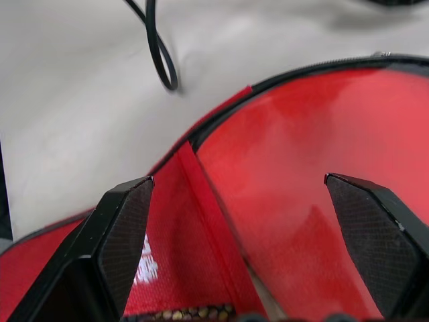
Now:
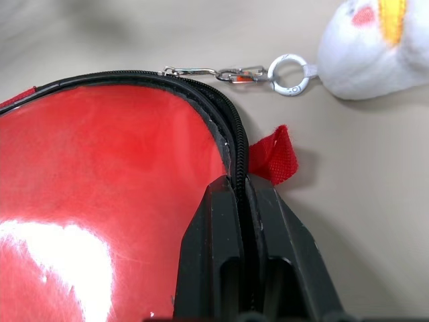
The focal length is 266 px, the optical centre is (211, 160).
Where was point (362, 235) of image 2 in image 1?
out of view
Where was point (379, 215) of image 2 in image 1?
out of view
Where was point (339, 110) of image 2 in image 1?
out of view
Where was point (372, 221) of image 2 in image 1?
out of view
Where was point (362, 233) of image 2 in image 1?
out of view
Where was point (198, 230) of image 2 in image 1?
on the gripper
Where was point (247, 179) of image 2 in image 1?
on the gripper
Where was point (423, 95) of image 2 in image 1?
out of view
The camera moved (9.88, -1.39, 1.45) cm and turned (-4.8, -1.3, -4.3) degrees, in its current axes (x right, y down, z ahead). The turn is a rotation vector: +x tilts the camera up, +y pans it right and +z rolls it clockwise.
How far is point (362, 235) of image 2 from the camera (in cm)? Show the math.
Match in image 1: out of view, so can't triangulate
Depth by eye ≈ 9.9 cm
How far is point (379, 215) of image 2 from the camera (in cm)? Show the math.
Match in image 1: out of view, so can't triangulate
Depth by eye ≈ 10.1 cm
